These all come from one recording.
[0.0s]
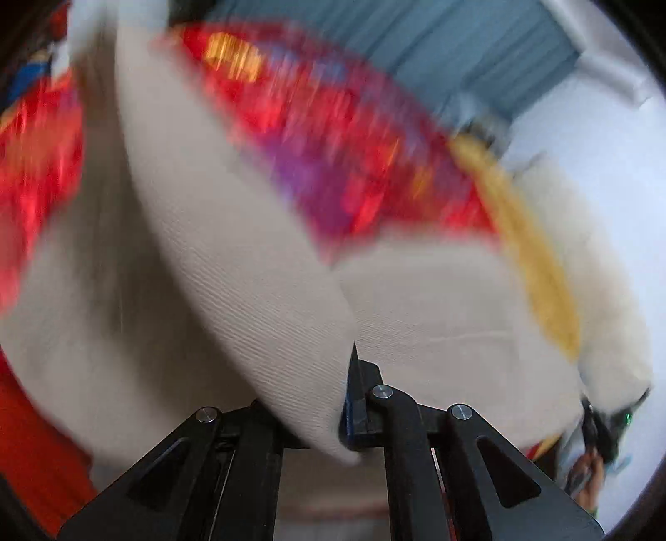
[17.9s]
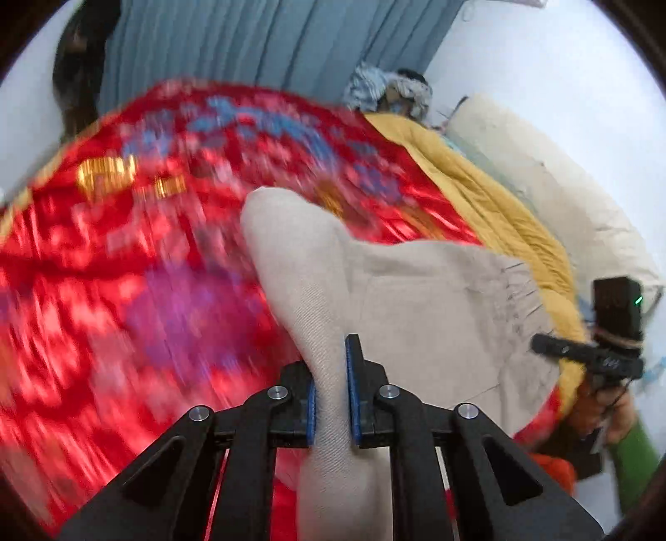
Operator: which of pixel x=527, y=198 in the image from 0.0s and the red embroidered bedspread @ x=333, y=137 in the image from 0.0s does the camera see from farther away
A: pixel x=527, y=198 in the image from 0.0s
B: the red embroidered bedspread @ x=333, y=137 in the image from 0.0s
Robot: A
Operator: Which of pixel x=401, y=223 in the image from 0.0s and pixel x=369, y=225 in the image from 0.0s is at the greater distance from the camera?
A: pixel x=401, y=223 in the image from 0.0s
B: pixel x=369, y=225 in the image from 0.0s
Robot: A
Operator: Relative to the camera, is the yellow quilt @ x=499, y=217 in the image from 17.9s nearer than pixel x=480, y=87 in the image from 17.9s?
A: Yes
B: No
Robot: A
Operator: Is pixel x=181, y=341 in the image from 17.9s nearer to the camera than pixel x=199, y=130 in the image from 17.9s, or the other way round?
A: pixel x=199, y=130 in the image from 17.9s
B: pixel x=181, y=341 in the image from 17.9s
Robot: B
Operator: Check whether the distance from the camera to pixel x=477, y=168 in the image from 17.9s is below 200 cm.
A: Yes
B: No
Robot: A
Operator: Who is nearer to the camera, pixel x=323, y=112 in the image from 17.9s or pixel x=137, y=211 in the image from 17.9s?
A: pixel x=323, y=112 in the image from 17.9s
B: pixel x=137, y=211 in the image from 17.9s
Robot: B
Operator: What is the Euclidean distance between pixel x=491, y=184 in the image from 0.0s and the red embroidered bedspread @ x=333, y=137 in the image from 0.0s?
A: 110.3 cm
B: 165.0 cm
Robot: A
